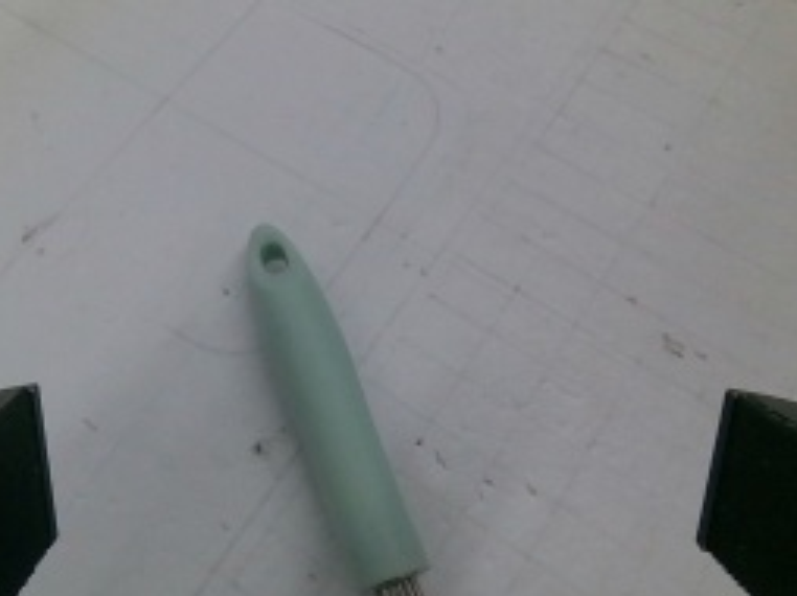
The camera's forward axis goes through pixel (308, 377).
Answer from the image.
Where in 3D space is the green handle, relative to the camera? Use the camera axes x right, y down, z forward and give the answer in cm. (0.3, 0.3, 20.8)
